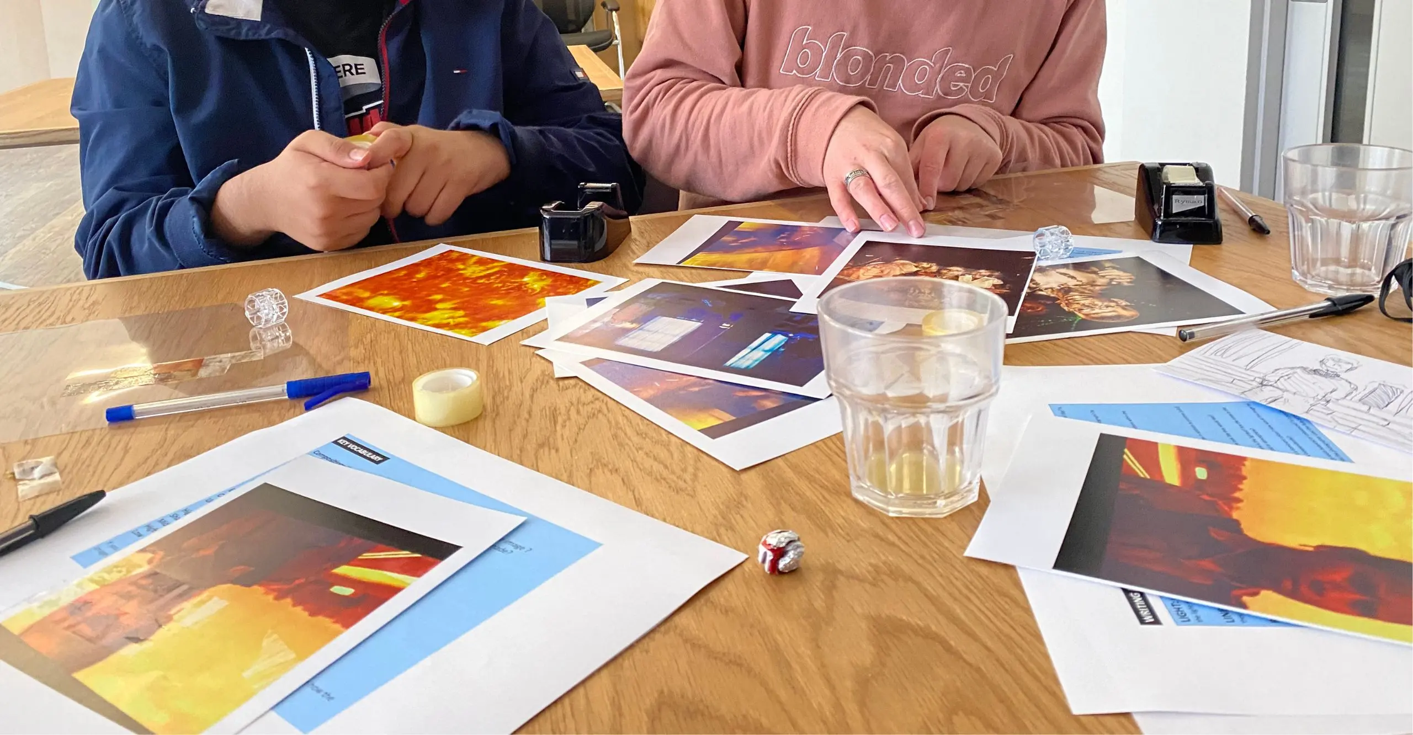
From the viewpoint of this photo, the printed photograph at (458, 293) is 881 mm away.
The breadth of the glass of pale liquid at (913, 388) is about 72 mm.
At full length, the blue ballpoint pen at (249, 396) measures close to 140 mm.
Judging by eye, the blue ballpoint pen at (249, 396) is 725 mm from the camera.
At full length, the glass of pale liquid at (913, 388) measures close to 104 mm.
The distance between the lens and the glass of pale liquid at (913, 388) is 602 mm.
